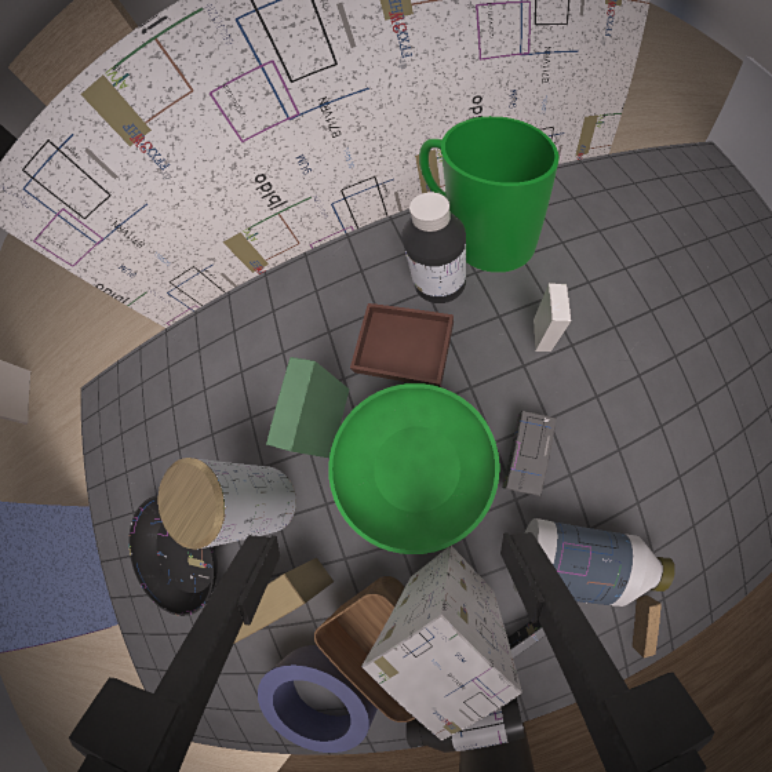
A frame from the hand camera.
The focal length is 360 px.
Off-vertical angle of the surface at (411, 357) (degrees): 90°
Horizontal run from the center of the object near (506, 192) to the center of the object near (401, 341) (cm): 15.9 cm
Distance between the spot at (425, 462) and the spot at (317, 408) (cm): 10.4 cm
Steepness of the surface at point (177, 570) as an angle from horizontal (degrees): 0°
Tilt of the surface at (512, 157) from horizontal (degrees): 90°
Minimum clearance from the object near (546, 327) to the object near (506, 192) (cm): 5.7 cm
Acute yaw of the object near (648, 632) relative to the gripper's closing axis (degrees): 88°
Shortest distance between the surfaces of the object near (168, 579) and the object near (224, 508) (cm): 3.5 cm
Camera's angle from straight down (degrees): 18°
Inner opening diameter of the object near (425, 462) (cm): 13.0 cm
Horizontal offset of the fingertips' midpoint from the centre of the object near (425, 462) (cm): 3.5 cm
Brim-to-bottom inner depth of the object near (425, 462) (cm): 3.4 cm
